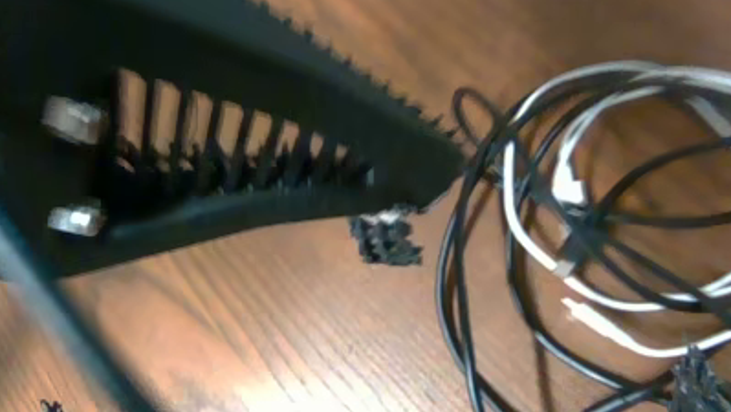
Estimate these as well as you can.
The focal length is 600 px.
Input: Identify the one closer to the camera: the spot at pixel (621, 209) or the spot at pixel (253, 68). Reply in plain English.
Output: Should be the spot at pixel (253, 68).
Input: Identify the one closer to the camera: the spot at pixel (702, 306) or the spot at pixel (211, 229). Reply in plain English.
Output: Should be the spot at pixel (211, 229).
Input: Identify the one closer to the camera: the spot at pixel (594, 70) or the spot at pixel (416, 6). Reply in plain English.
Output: Should be the spot at pixel (594, 70).
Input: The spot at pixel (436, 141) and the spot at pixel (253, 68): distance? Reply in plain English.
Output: Just about 1.4 inches.
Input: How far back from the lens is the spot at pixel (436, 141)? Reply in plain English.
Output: Estimated at 4.1 inches.
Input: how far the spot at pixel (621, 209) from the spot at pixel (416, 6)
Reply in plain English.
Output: Somewhere around 6.6 inches.
